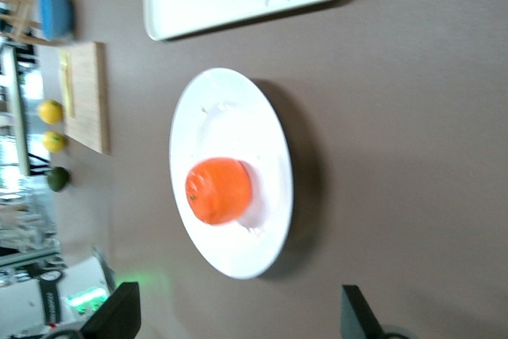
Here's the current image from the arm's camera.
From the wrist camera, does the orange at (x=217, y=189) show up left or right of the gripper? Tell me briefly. The orange at (x=217, y=189) is positioned to the gripper's left.
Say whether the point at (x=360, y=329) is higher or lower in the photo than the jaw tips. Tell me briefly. The point at (x=360, y=329) is lower in the photo.
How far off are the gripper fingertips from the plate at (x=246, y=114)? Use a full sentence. From the fingertips, the distance to the plate at (x=246, y=114) comes to 23.3 cm.
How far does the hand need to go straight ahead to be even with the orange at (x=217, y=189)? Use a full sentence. In the pointing direction, the distance still to close between the jaws and the orange at (x=217, y=189) is 18.8 cm.
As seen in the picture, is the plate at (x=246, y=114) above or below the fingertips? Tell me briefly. The plate at (x=246, y=114) appears above the fingertips in the picture.
